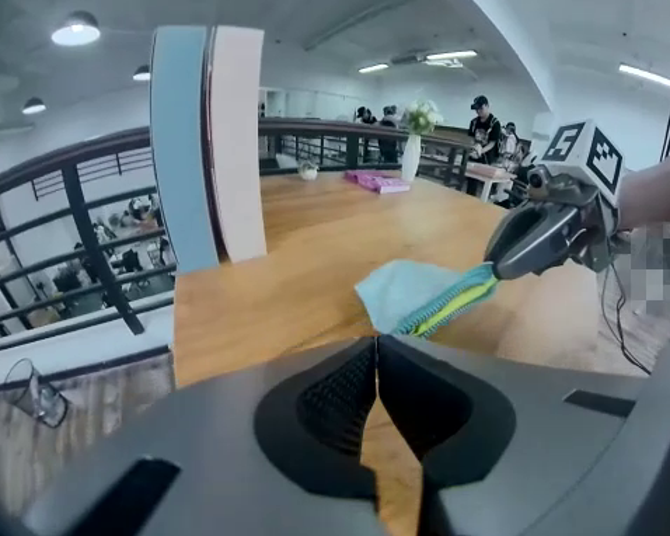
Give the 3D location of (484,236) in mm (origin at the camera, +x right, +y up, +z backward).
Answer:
(368, 70, -441)

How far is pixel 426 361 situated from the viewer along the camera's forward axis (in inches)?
3.14

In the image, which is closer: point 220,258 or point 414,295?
point 414,295

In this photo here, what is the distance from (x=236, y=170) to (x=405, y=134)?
3.857 ft

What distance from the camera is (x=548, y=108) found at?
198.7 cm

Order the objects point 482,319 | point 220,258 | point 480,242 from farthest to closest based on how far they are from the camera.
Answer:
point 480,242 → point 220,258 → point 482,319

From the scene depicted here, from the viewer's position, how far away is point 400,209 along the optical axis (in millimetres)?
556

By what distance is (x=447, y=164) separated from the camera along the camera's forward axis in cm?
151.0

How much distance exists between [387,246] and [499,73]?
549.7 cm

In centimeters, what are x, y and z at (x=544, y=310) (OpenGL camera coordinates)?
(32.0, -8.2, -23.8)

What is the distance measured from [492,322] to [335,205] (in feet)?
1.463

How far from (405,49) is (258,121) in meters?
5.254

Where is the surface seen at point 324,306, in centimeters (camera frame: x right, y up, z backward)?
(-1.3, -4.8, -26.6)

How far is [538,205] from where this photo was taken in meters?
0.163

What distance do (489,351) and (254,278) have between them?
12.48 inches

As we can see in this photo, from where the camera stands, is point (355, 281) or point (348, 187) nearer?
point (355, 281)

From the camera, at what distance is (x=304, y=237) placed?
401mm

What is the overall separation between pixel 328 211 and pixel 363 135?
28.49 inches

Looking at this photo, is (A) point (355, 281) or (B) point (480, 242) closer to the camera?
(A) point (355, 281)

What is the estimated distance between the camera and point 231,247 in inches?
12.27

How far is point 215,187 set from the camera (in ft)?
0.846

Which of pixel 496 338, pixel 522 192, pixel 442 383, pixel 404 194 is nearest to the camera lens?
pixel 442 383

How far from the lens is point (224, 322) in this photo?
0.785 ft
